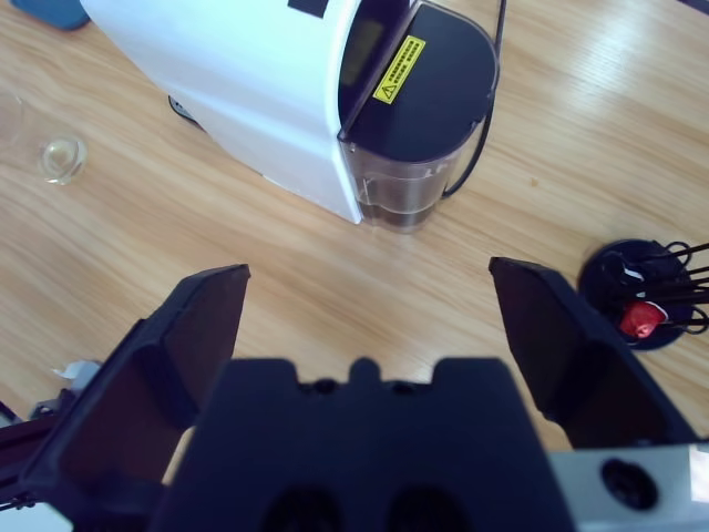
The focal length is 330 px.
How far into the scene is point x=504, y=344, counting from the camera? 33.3 cm
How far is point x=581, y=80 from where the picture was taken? 35.8 cm
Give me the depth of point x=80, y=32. 42.0 cm
